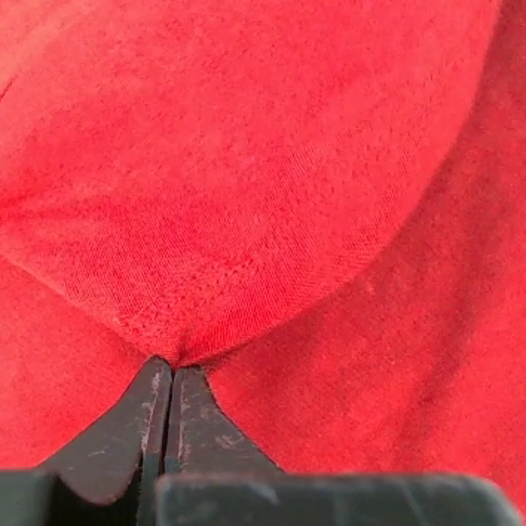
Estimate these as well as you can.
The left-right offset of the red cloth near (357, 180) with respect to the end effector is 4.9 centimeters right.
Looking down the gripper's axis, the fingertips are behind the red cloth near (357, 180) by 4.6 centimeters.
